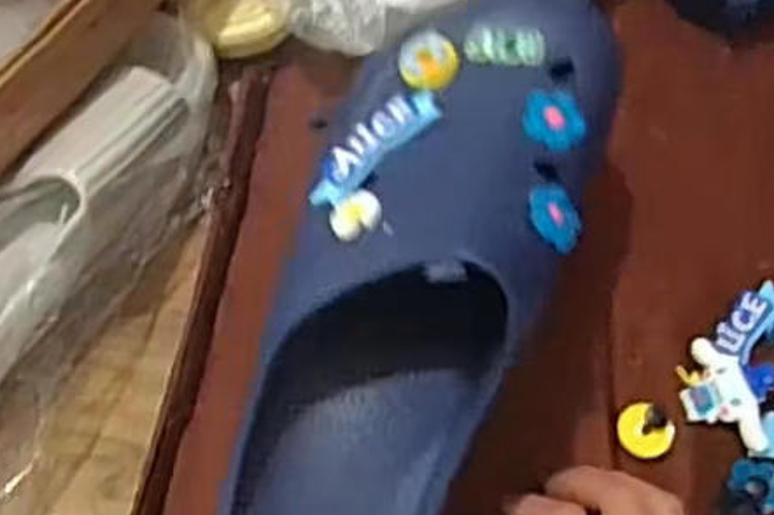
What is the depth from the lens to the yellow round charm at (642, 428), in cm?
47.8
